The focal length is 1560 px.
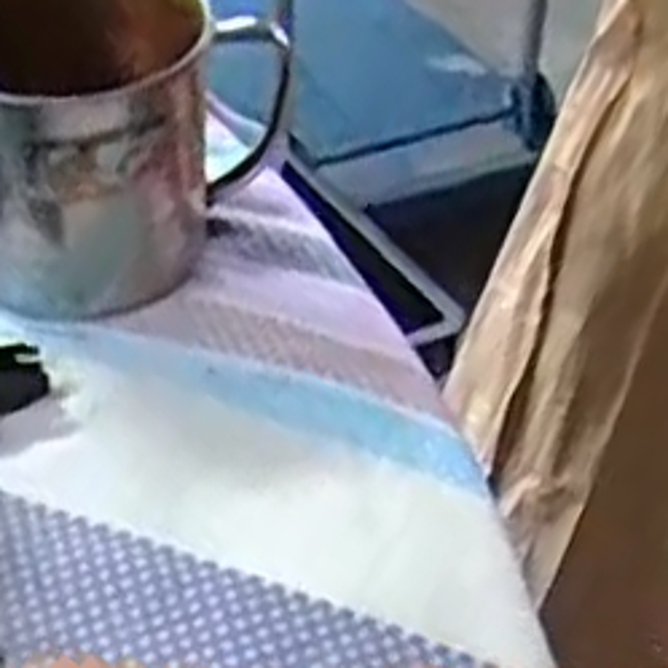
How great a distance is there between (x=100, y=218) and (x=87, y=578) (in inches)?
5.17

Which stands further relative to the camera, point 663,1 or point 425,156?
point 425,156

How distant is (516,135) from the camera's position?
6.390 feet

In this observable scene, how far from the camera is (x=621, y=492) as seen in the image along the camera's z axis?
1.153 metres

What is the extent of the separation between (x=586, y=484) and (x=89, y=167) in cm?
73.6

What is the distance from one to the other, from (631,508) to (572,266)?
0.654 feet

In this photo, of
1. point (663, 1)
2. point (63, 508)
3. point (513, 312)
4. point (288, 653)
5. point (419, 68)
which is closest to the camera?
point (288, 653)

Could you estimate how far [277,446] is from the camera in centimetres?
46.5

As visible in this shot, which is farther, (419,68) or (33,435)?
(419,68)

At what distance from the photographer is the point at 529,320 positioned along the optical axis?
113.2cm

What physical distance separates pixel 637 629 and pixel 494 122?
34.74 inches

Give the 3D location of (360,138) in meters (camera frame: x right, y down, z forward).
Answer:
(0.034, -0.251, 2.016)

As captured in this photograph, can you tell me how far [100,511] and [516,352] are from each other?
0.744 m

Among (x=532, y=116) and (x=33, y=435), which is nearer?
(x=33, y=435)

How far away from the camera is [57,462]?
1.486 feet

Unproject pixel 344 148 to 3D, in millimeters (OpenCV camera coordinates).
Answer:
(14, -240, 2033)

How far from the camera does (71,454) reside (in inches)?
17.94

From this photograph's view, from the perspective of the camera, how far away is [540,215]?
1126mm

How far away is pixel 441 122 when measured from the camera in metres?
1.974

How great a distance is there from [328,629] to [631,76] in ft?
2.394

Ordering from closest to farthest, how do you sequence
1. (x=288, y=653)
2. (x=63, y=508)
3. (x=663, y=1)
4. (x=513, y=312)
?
(x=288, y=653) → (x=63, y=508) → (x=663, y=1) → (x=513, y=312)

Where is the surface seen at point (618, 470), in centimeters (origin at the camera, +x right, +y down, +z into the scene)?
(21.0, 10.1, 114.7)

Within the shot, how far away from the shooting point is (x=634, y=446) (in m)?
1.127
